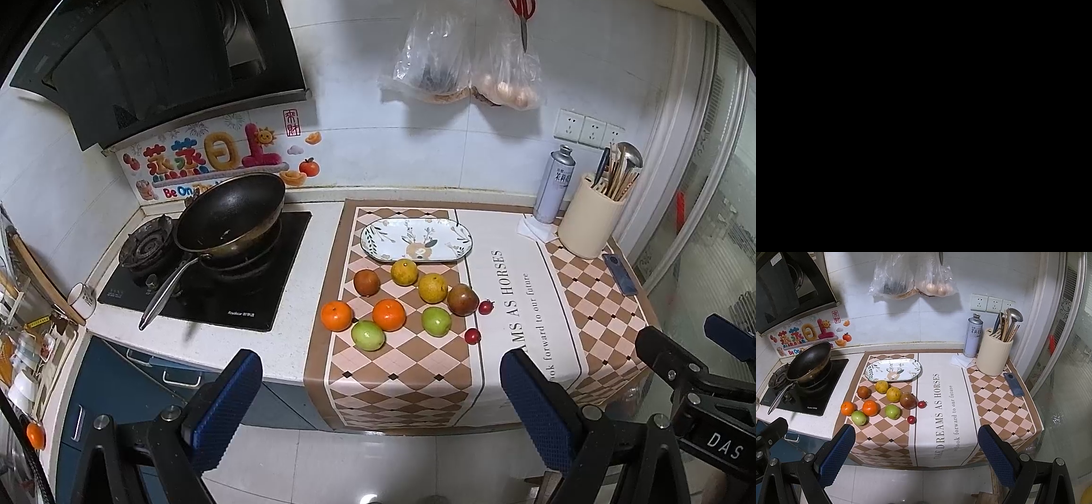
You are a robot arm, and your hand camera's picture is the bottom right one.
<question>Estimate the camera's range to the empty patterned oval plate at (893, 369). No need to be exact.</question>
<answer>0.75 meters from the camera.</answer>
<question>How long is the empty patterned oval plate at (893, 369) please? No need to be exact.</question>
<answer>Estimated 0.29 meters.</answer>
